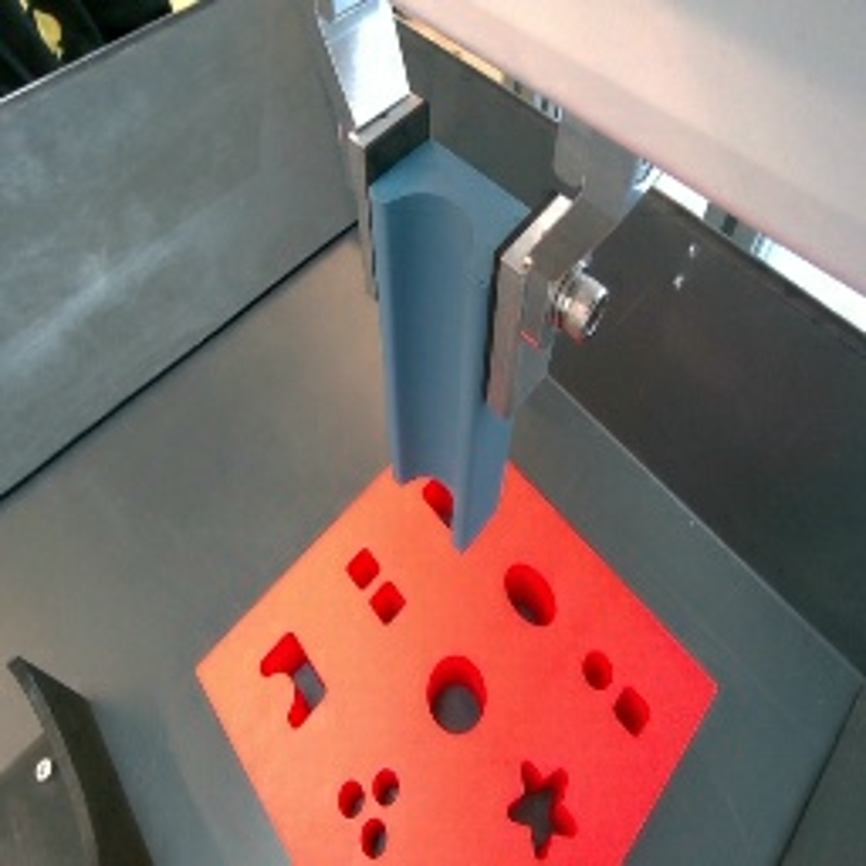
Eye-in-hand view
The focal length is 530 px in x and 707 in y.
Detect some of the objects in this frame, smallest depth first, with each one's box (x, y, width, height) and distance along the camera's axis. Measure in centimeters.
1. red board with holes: [200, 467, 514, 399]; 32.0 cm
2. black plastic bracket: [0, 660, 152, 206]; 34.1 cm

